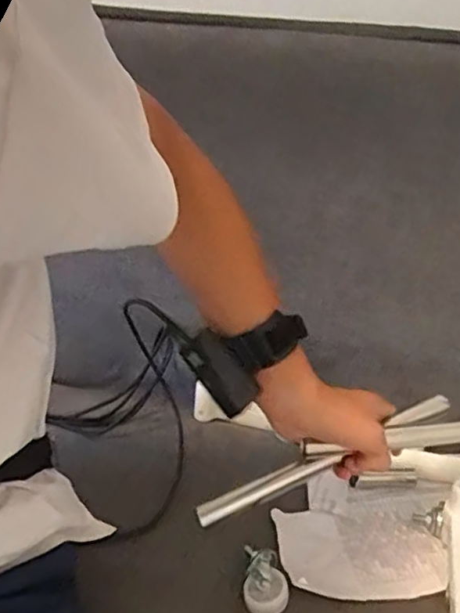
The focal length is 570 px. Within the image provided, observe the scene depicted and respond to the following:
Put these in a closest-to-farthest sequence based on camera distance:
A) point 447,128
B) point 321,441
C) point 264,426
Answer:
1. point 321,441
2. point 447,128
3. point 264,426

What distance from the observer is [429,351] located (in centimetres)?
67.6

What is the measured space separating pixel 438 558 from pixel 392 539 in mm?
47

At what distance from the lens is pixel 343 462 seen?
0.54 meters

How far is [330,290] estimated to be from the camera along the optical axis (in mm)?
678

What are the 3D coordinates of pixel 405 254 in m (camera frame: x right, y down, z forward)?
(0.206, -0.060, 0.652)

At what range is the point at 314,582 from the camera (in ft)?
1.75

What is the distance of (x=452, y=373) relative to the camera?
0.68m

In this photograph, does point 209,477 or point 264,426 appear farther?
point 264,426

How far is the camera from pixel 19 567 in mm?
413

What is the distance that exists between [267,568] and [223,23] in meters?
0.58

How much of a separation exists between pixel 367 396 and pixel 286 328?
0.11 metres

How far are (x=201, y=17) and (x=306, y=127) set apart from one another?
177 millimetres

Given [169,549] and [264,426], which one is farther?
[264,426]

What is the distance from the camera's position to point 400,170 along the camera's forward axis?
2.075 feet

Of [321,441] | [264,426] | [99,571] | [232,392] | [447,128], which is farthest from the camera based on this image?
[264,426]

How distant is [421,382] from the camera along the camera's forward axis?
704 millimetres

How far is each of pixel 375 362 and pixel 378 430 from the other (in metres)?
0.23

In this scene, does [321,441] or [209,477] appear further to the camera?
[209,477]

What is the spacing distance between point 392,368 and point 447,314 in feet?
0.34

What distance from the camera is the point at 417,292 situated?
2.146 ft

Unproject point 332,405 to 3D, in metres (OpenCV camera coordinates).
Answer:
(0.088, 0.083, 0.487)

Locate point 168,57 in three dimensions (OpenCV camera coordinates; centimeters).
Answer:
(-7.2, -29.2, 64.9)
